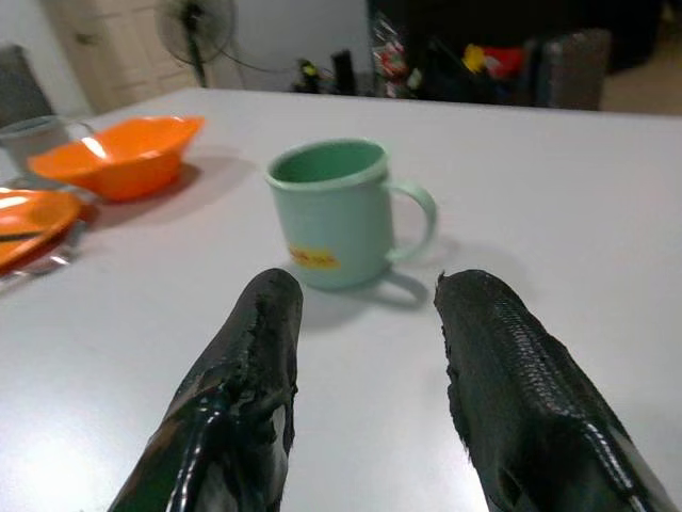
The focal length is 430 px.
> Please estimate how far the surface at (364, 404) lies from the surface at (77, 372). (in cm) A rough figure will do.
19 cm
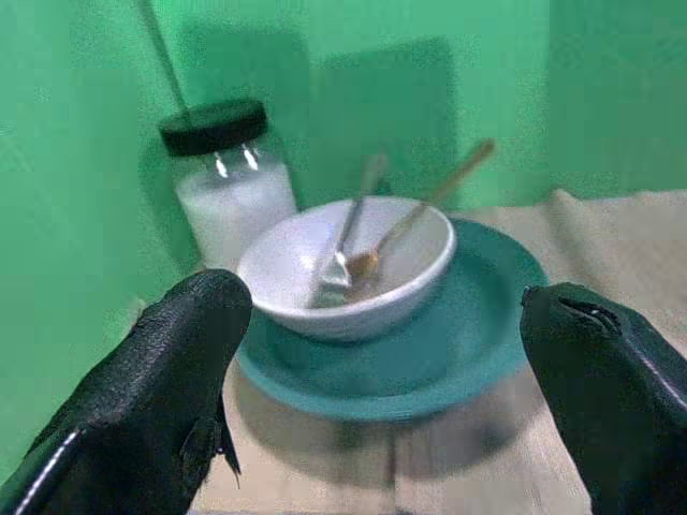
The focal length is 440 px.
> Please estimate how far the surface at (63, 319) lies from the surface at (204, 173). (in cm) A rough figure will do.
16 cm
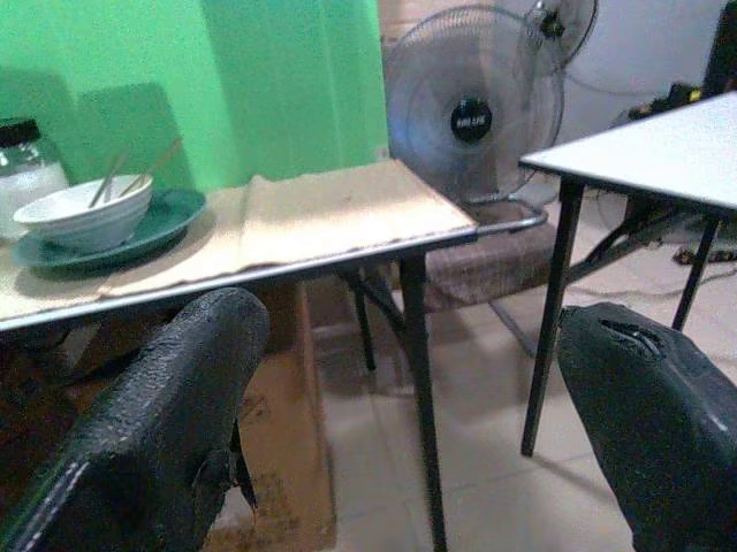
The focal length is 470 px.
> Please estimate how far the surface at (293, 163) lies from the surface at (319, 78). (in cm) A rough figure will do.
14 cm
